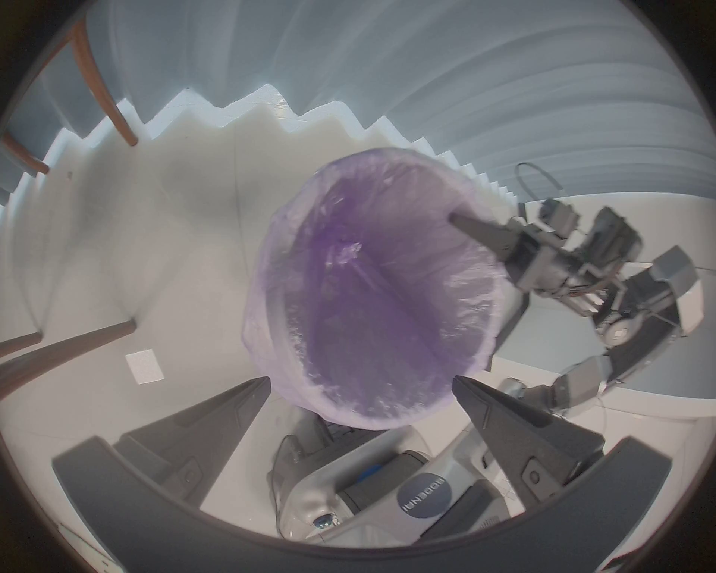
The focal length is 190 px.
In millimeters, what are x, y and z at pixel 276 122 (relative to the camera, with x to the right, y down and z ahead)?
(-220, -448, 403)

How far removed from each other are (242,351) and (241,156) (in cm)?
47.5

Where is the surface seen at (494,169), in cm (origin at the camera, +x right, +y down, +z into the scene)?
(76.2, -65.6, 83.8)

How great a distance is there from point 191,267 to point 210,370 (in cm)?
24.8

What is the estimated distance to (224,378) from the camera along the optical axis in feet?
1.295

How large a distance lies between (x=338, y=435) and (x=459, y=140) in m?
1.066

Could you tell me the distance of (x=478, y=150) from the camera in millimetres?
632

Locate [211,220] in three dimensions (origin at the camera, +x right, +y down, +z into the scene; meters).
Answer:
(-0.322, -0.146, 0.350)

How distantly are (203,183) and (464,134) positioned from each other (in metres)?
0.843

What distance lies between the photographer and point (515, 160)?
0.680 metres

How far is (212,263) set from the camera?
0.362m

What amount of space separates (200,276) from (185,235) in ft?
0.308

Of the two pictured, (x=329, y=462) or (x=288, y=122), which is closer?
(x=329, y=462)

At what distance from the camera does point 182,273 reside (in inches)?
12.78

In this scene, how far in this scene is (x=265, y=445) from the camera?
42.6 cm

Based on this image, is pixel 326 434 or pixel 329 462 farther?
pixel 326 434

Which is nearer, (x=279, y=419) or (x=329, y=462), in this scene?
(x=329, y=462)

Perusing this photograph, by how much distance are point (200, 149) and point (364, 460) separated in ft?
2.625

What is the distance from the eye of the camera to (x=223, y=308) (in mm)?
385

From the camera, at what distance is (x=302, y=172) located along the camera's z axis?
466mm

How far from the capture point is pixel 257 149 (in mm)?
384
